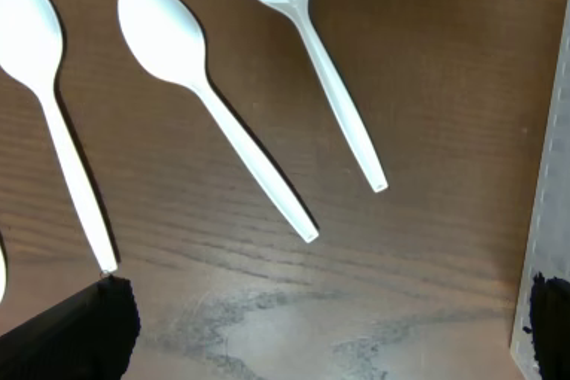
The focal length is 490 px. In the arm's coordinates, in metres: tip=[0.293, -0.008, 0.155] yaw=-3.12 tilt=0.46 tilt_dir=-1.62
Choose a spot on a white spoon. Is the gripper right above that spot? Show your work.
White spoon: pixel (161, 27)
Where the gripper would land: (316, 197)
Error right in the image ≈ -0.083 m
Error up in the image ≈ 0.090 m
Image right, in the arm's axes = (cos(yaw), sin(yaw)) = (cos(-3.12), sin(-3.12)) = (-1.000, -0.022)
Image up, in the arm's axes = (-sin(yaw), cos(yaw)) = (0.022, -1.000)
Move = error right * image right + error up * image up = -0.083 * (-1.000, -0.022) + 0.090 * (0.022, -1.000) = (0.085, -0.088) m
Target = tip + move = (0.293, -0.008) + (0.085, -0.088) = (0.378, -0.096) m
Distance to move = sqrt(0.085^2 + (-0.088)^2) = 0.122 m
Lined up (within 0.02 m)? 0.122 >= 0.02, so no
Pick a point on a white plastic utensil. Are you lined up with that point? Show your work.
White plastic utensil: pixel (24, 30)
Where the gripper would land: (316, 197)
Error right in the image ≈ -0.156 m
Error up in the image ≈ 0.088 m
Image right, in the arm's axes = (cos(yaw), sin(yaw)) = (cos(-3.12), sin(-3.12)) = (-1.000, -0.022)
Image up, in the arm's axes = (-sin(yaw), cos(yaw)) = (0.022, -1.000)
Move = error right * image right + error up * image up = -0.156 * (-1.000, -0.022) + 0.088 * (0.022, -1.000) = (0.158, -0.085) m
Target = tip + move = (0.293, -0.008) + (0.158, -0.085) = (0.451, -0.093) m
Distance to move = sqrt(0.158^2 + (-0.085)^2) = 0.179 m
Lined up (within 0.02 m)? 0.179 >= 0.02, so no
